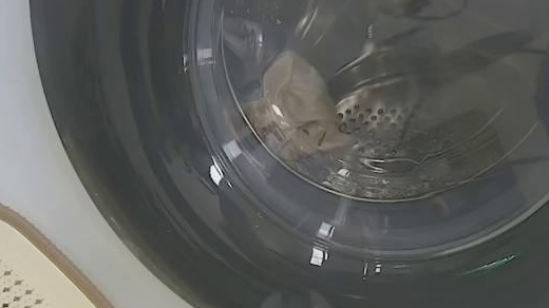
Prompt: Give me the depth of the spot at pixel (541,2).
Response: about 12.8 in

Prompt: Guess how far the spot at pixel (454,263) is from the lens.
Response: about 15.0 in

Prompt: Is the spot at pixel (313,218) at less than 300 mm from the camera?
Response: no

